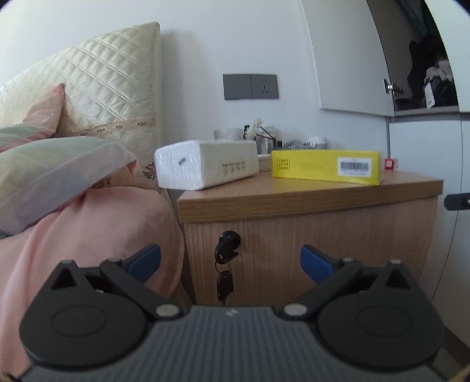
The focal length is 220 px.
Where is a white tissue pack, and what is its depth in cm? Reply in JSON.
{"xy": [190, 164], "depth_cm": 24.5}
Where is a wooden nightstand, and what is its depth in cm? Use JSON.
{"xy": [377, 224], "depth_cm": 23.5}
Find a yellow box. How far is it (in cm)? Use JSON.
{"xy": [359, 167], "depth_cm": 22.4}
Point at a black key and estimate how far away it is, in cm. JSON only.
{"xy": [224, 279], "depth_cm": 20.4}
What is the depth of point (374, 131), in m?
0.667
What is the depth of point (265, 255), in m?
0.233
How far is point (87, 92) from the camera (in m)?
0.431
